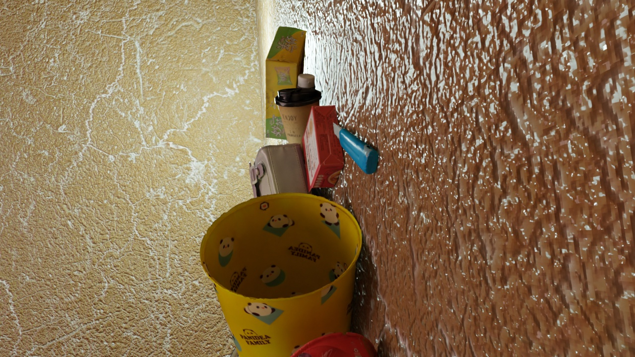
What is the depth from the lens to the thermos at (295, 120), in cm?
91.0
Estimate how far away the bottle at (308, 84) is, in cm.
98.9
